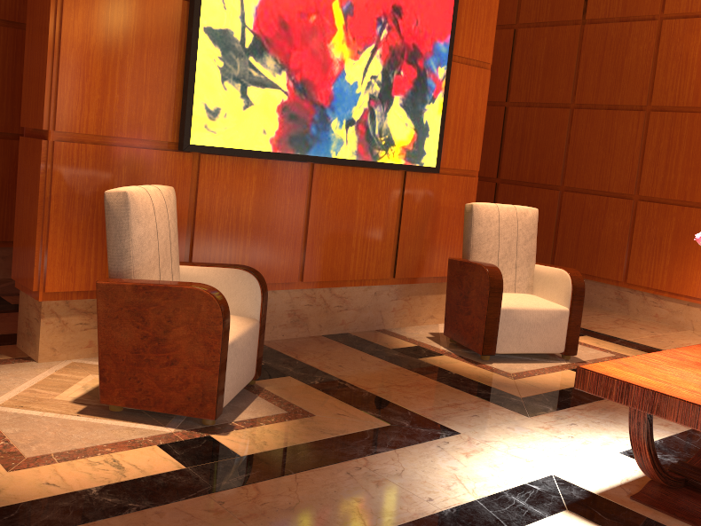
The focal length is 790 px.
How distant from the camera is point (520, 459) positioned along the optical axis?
11.0 ft

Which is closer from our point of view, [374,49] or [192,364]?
[192,364]

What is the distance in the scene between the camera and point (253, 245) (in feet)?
15.4

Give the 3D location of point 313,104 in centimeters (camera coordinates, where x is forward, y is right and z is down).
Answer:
(471, -22, -96)

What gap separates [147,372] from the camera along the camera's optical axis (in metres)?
3.36

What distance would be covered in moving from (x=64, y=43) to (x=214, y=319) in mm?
1610

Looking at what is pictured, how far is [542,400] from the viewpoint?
424 cm

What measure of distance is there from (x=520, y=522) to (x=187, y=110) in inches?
105

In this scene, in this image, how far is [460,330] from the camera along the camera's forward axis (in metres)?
5.15

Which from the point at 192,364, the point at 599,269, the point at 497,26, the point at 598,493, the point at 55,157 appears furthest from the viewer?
the point at 497,26

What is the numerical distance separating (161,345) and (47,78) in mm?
1488

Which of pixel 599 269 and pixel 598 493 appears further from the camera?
pixel 599 269

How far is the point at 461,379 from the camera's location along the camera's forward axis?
4.50m

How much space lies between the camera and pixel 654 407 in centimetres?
263

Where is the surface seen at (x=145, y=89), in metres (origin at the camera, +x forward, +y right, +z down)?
(4.10, -1.07, -0.91)

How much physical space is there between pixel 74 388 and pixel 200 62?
5.86 feet

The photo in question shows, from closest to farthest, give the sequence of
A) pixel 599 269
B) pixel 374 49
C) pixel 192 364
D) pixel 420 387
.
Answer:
pixel 192 364 → pixel 420 387 → pixel 374 49 → pixel 599 269

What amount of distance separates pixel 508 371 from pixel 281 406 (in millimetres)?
1641

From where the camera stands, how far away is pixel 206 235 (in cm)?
448

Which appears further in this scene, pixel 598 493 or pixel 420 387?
pixel 420 387

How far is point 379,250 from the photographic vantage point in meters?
5.36

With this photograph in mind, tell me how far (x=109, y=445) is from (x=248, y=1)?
250 centimetres

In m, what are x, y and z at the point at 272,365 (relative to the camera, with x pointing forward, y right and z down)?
(4.41, -0.43, 0.57)
